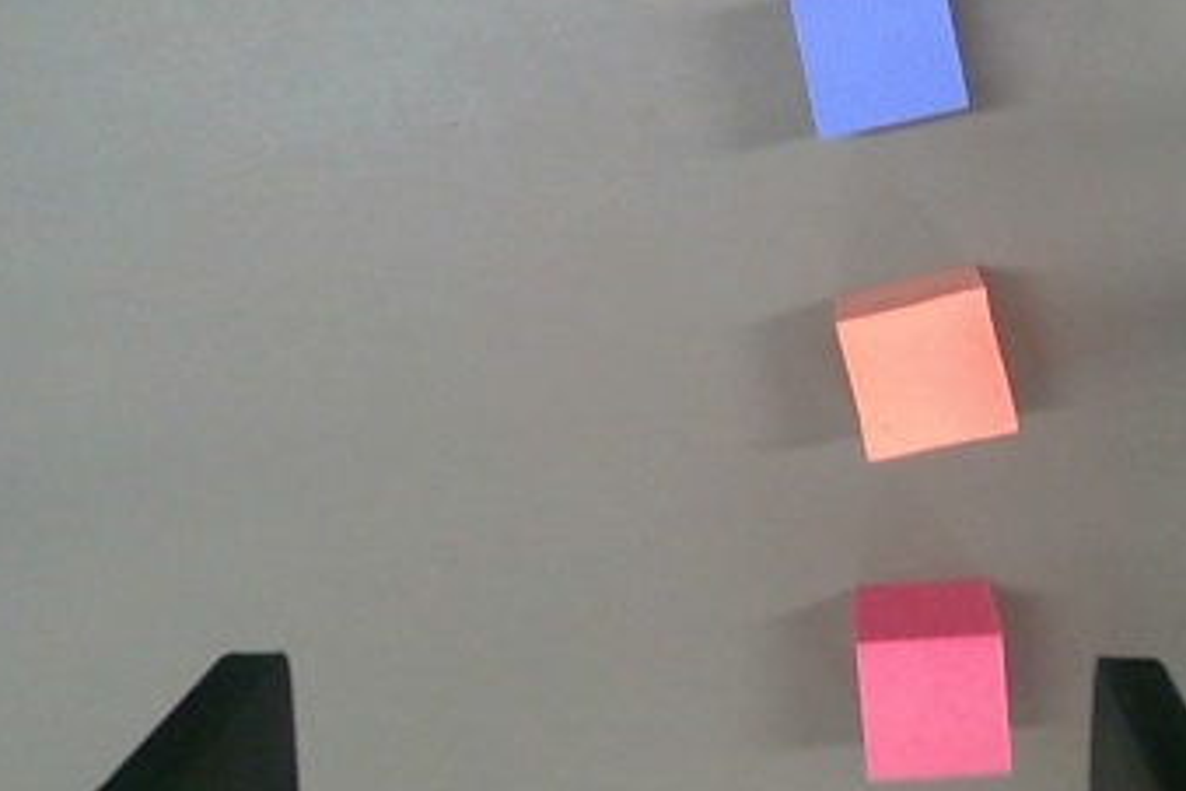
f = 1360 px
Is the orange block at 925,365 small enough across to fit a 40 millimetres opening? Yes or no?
no
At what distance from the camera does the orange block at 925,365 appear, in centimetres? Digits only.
54.4
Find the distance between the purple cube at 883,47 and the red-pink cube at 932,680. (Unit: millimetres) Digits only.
264
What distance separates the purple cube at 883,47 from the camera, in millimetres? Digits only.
530
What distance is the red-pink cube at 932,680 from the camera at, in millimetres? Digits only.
567
